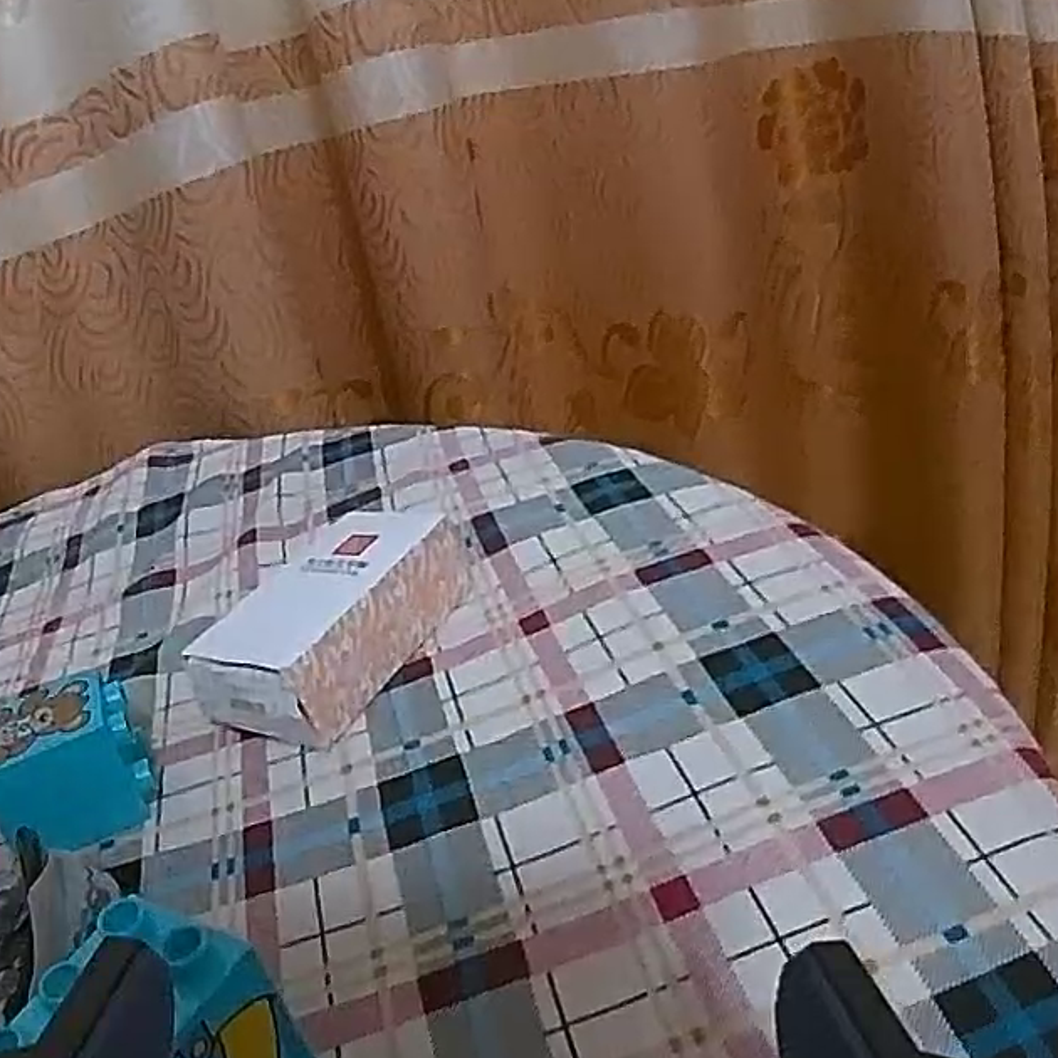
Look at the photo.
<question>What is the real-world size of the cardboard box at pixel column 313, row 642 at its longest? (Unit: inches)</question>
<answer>around 3.4 inches</answer>
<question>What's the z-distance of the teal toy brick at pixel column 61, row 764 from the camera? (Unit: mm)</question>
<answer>About 239 millimetres from the camera.</answer>
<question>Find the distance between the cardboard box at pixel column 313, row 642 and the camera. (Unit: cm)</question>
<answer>25.7 centimetres from the camera.</answer>
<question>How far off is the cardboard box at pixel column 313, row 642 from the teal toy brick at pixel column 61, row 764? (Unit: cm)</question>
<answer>My estimate is 7.0 centimetres.</answer>
